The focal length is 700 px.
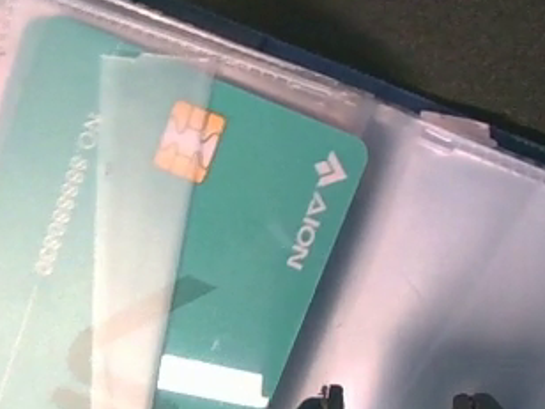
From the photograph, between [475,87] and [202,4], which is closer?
[475,87]

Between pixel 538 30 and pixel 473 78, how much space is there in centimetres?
1.2

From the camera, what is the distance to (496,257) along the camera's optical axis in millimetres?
95

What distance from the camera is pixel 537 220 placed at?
0.304 feet

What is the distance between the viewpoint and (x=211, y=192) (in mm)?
106

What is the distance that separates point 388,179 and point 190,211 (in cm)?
3.0

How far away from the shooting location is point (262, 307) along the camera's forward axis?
0.11 meters

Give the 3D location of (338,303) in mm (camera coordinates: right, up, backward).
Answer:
(10, -15, -104)

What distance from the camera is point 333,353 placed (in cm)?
10.5

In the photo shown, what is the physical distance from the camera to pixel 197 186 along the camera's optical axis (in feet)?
0.35

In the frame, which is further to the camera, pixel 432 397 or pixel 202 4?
pixel 202 4

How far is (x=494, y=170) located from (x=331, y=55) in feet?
0.12

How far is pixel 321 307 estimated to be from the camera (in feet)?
0.35

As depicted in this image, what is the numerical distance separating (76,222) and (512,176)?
0.217ft

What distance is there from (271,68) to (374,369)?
0.157 feet

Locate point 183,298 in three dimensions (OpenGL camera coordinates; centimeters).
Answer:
(-1.3, -1.4, -10.9)

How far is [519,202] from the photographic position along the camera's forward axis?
94 millimetres

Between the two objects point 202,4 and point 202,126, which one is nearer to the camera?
point 202,126

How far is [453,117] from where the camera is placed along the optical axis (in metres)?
0.10

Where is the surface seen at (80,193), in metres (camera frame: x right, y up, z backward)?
(-0.029, 0.002, -0.112)

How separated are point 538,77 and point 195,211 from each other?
0.06 m
